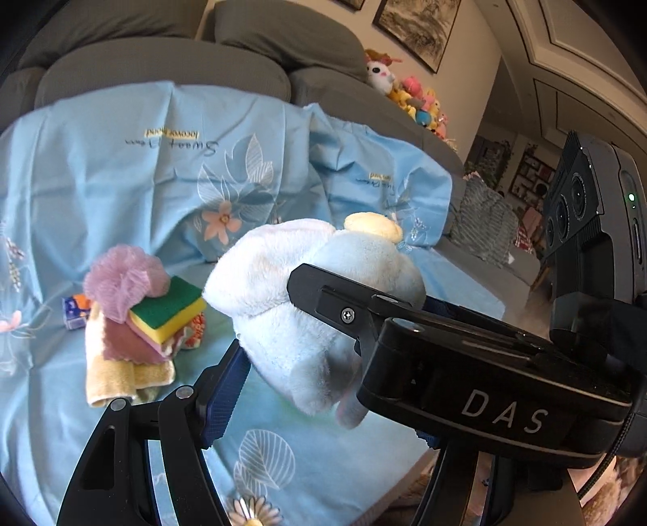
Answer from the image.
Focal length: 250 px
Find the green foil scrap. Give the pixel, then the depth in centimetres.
No green foil scrap in view, so I can't say.
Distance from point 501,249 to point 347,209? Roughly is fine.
106 cm
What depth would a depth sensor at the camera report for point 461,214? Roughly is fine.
120 cm
